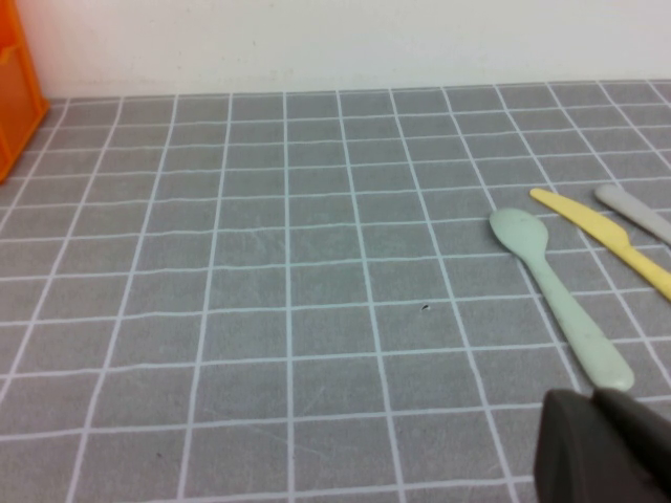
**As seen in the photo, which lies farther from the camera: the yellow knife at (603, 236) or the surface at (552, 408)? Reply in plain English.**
The yellow knife at (603, 236) is further away.

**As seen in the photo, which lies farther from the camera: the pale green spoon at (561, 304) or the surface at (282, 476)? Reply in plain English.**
The pale green spoon at (561, 304) is further away.

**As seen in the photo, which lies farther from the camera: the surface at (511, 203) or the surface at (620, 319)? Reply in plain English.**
The surface at (511, 203) is further away.

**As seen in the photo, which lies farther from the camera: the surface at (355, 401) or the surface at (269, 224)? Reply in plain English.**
The surface at (269, 224) is further away.

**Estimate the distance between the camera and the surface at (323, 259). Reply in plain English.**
It's 41.5 cm away.

